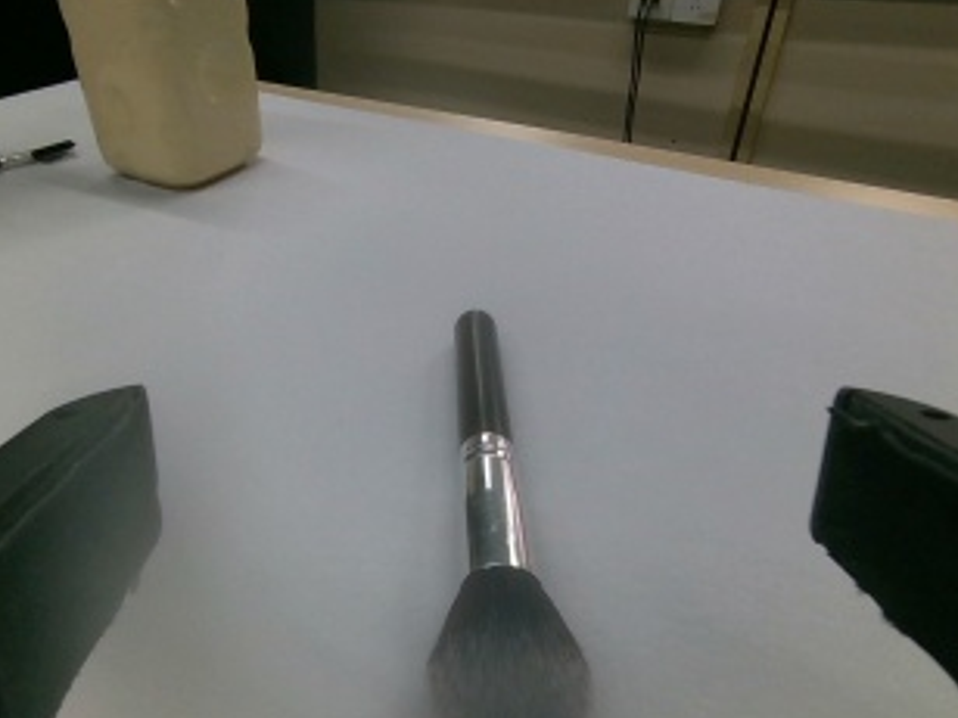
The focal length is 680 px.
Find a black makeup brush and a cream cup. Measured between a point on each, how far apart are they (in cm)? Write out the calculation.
Black makeup brush: pixel (489, 486), depth ≈ 18.9 cm
Cream cup: pixel (166, 79), depth ≈ 36.4 cm
Gap across the image ≈ 24.5 cm
Depth gap = 36.4 - 18.9 = 17.5 cm
Straight-line distance = √(gap across the image² + depth gap²) = √(24.5² + 17.5²) = 30.1 cm
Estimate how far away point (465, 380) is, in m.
0.23
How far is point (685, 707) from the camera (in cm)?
15.3
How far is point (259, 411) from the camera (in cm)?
23.9
